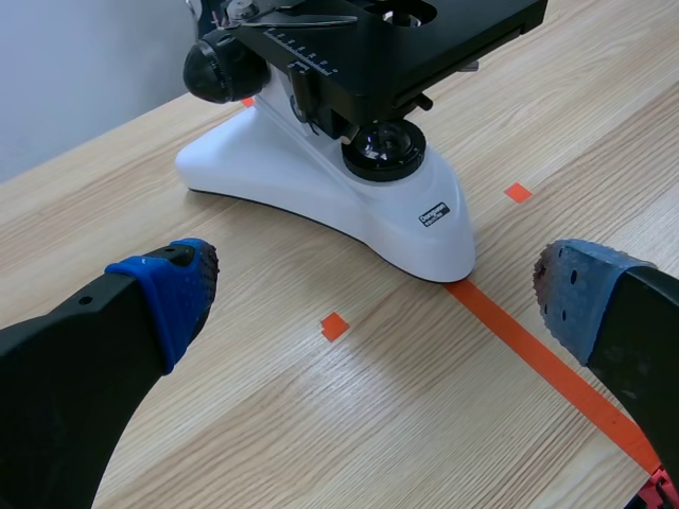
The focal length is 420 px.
Tell me how far into the scene the small tape square seen at column 334, row 326 sits, measured from the camera. Report lengths in metres. A rough figure will do. Number only.
=> 0.33
Tell me how far into the scene the point at column 295, row 449 sits, measured from the camera. Report lengths in metres. A rough figure will do. Number only.
=> 0.28
Tell me how far into the scene the point at column 255, row 452 sits, measured from the camera. Report lengths in metres. A rough figure will do. Number only.
=> 0.28
Tell me how far into the scene the point at column 597, row 331 sits, measured from the camera. Report lengths in metres. A rough figure will do. Number only.
=> 0.09
